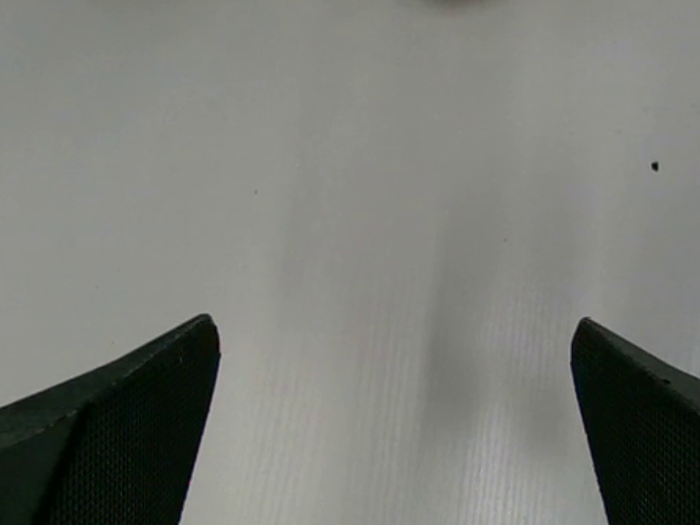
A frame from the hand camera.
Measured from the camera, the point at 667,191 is 268 millimetres away.
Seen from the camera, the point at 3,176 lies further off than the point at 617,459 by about 306 millimetres.
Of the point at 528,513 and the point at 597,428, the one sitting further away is the point at 528,513.
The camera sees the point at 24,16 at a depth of 436 millimetres.
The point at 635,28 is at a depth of 284 millimetres.
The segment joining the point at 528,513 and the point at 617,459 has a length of 176 millimetres.
